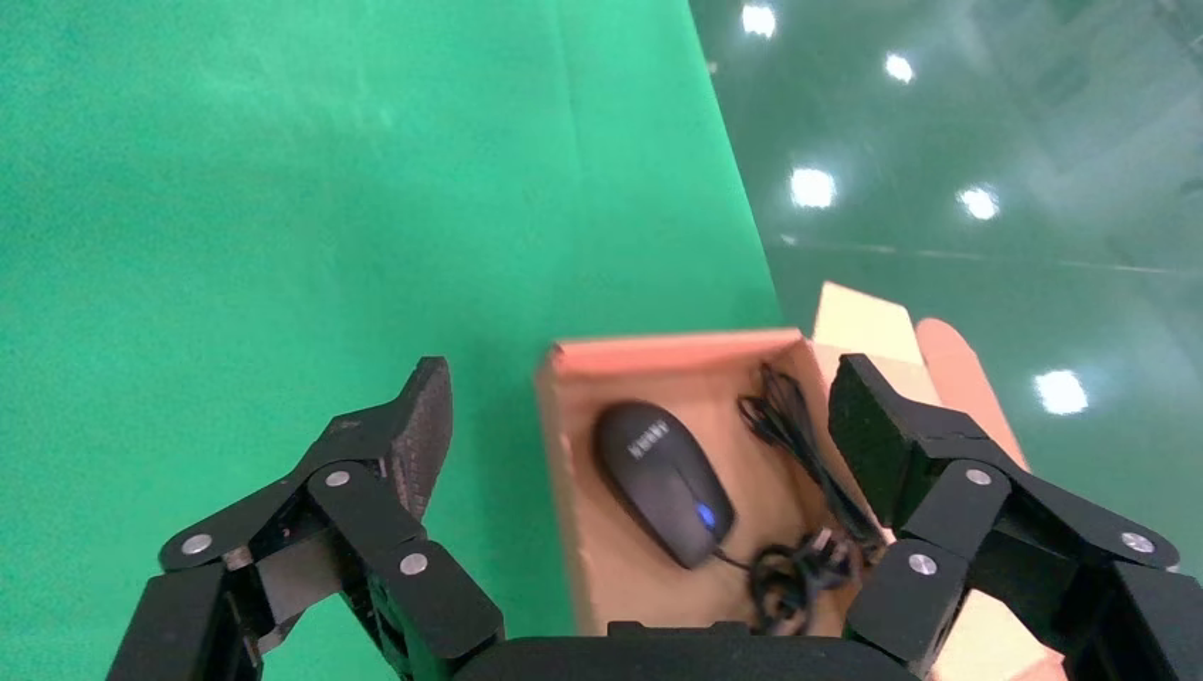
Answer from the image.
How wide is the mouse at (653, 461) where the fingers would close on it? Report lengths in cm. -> 5.3 centimeters.
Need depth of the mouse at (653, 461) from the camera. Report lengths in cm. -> 34.4 centimeters.
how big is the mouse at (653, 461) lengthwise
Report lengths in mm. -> 100 millimeters.
